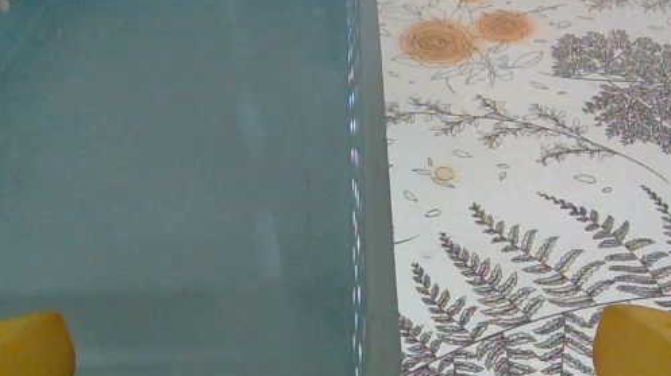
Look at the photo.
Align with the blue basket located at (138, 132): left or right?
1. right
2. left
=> 2
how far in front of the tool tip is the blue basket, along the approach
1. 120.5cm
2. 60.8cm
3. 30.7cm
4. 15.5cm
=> 4
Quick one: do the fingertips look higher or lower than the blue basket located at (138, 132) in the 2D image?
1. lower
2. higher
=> 1
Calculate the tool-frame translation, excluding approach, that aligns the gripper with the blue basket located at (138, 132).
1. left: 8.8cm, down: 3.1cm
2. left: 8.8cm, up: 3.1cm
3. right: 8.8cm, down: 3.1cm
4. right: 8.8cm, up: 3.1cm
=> 1
